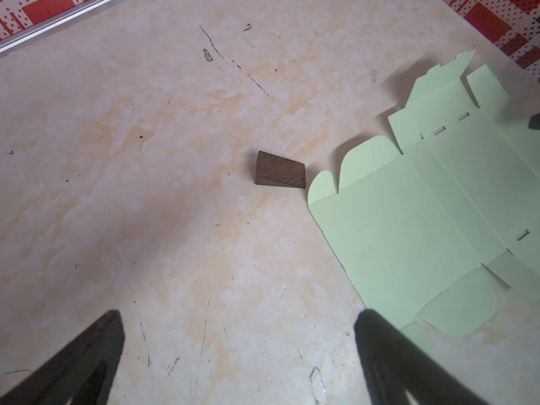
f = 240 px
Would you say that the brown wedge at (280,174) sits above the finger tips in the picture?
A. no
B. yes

B.

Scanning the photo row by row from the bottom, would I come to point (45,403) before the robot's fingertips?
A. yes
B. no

A.

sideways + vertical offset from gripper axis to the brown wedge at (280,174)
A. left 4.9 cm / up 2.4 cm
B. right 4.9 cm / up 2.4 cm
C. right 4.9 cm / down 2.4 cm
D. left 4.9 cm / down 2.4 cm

C.

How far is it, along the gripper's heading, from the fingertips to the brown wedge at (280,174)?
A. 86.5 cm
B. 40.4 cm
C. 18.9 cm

C.

